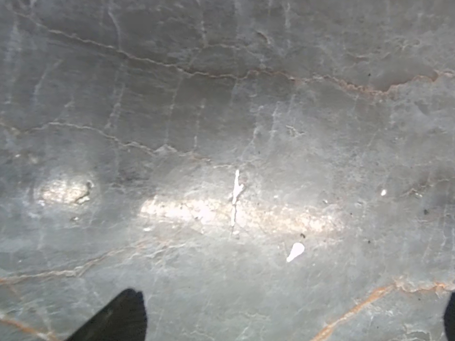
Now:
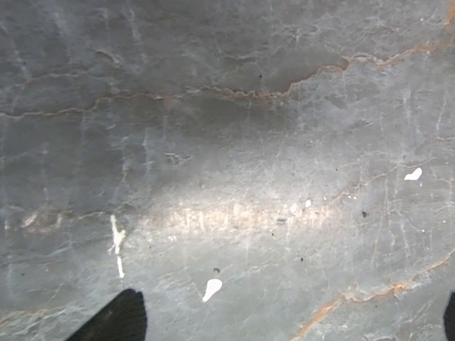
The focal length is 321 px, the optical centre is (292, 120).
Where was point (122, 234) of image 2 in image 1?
[240, 187]
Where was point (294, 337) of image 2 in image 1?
[349, 312]
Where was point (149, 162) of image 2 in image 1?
[273, 130]
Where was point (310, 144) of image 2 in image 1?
[395, 140]
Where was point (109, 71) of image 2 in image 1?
[262, 50]
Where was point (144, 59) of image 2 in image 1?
[288, 44]
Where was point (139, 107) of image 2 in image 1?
[276, 83]
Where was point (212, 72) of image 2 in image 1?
[335, 64]
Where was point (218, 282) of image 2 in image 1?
[301, 247]
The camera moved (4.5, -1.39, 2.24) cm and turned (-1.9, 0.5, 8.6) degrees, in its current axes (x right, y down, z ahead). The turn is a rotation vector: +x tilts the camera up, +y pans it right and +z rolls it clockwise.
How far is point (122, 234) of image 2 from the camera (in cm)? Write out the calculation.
In image 1: (240, 187)
Lens distortion: small, but non-square pixels can throw off triangulation
Depth by eye ≈ 12.3 cm
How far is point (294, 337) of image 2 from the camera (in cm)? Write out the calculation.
In image 1: (349, 312)
Lens distortion: small, but non-square pixels can throw off triangulation
Depth by eye ≈ 16.7 cm
